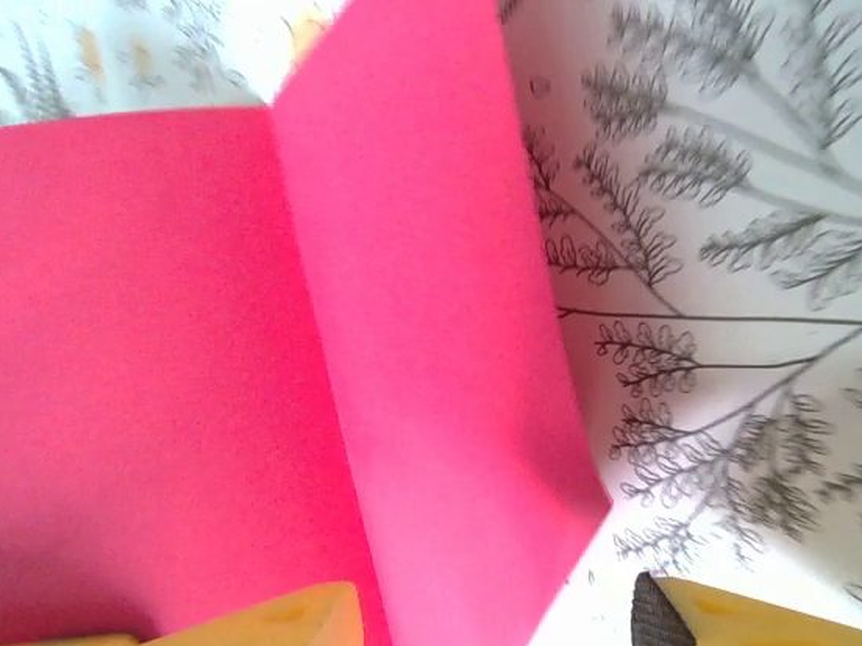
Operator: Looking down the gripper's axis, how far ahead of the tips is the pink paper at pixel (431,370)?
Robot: 5.2 centimeters.
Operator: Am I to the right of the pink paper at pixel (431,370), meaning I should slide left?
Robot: Yes.
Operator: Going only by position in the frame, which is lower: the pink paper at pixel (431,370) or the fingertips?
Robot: The fingertips.
